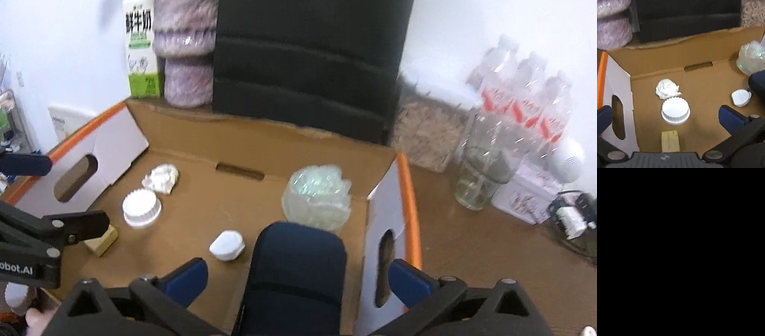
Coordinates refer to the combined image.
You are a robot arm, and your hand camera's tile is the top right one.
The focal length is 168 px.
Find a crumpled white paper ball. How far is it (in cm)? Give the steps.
Location: (668, 88)
Endpoints: (655, 91), (678, 85)
Size in the image = sqrt((678 - 655)^2 + (91 - 85)^2) = 24 px
Physical size: about 3.8 cm
Distance from the camera = focal length * physical size / size in the image = 168 * 3.8 / 24 = 26.6 cm
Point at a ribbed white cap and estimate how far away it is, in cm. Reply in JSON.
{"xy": [675, 111], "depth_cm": 22.6}
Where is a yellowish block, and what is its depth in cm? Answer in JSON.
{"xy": [670, 141], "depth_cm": 19.2}
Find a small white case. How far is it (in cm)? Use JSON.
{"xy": [741, 97], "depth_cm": 23.5}
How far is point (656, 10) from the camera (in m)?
0.369
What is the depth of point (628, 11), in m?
0.403
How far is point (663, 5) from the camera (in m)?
0.366
